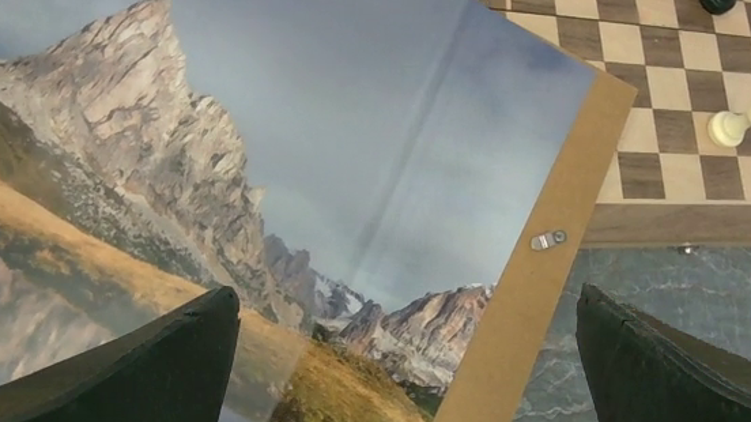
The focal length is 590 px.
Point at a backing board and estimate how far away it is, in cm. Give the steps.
Location: (517, 312)
Edge pixels: (483, 311), (543, 339)
Apparent size = √((543 − 483)² + (339 − 311)²) = 66 px
Physical size ≈ 3.7 cm
Distance from the camera = focal length × physical size ÷ apparent size = 590 × 3.7 ÷ 66 = 33.1 cm
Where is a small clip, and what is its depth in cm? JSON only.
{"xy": [547, 238], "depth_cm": 32.7}
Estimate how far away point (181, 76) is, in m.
0.309
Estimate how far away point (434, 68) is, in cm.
33.8
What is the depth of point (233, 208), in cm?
30.1
